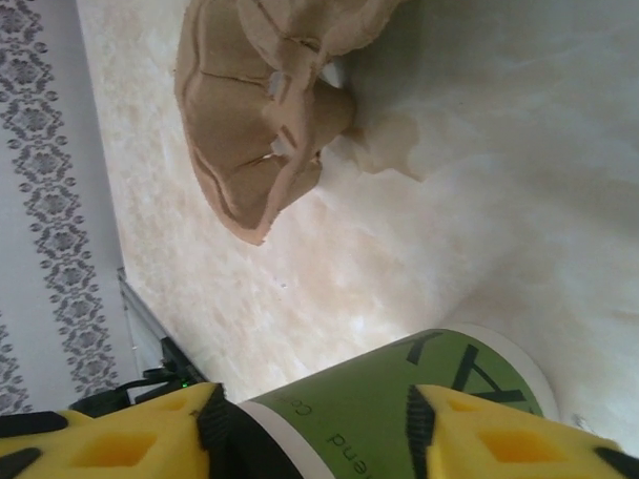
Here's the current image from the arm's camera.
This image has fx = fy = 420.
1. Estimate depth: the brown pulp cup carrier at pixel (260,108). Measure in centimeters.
23.5 cm, roughly.
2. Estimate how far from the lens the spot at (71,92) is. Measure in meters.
0.576 m from the camera.
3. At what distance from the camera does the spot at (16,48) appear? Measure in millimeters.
It's 527 mm away.
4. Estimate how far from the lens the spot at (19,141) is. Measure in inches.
Roughly 21.8 in.
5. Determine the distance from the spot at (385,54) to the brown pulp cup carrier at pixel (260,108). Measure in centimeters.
Straight line: 9.0 cm.
